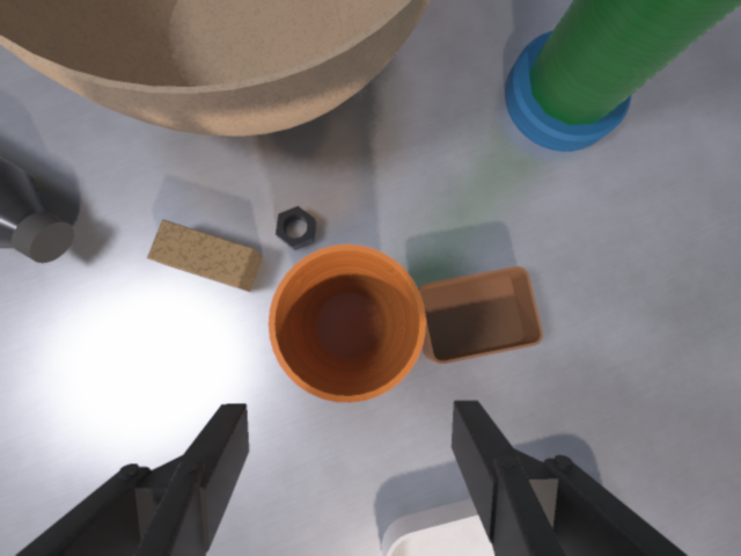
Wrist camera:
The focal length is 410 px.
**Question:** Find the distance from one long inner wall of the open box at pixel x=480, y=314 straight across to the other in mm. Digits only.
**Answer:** 49

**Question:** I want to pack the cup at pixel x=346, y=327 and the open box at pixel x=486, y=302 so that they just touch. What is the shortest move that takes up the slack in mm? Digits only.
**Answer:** 18

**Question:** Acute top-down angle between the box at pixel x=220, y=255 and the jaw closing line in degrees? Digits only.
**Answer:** 18

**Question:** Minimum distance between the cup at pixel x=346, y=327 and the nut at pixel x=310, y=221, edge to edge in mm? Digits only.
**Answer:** 37

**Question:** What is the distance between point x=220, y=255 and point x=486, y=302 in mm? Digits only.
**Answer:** 185

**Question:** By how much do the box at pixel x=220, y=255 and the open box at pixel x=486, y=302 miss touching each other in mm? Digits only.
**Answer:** 111

